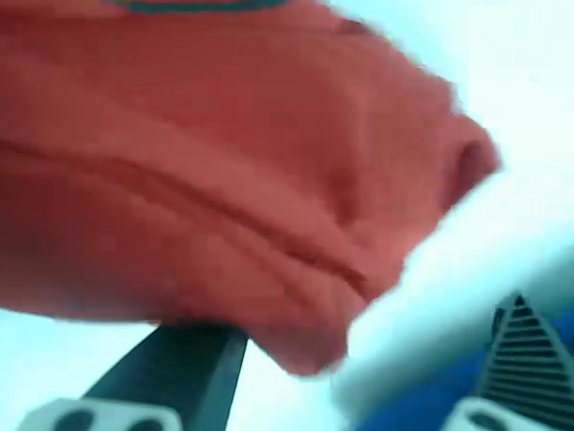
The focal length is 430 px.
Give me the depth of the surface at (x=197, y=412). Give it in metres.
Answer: approx. 0.079 metres
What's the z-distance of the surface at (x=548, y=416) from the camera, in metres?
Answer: approx. 0.077 metres
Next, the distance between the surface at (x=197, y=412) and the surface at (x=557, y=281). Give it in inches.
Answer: approx. 5.5 inches
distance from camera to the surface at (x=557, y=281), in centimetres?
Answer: approx. 16.0 centimetres
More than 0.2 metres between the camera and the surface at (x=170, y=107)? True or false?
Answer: false
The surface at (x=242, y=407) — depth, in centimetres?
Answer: approx. 17.5 centimetres
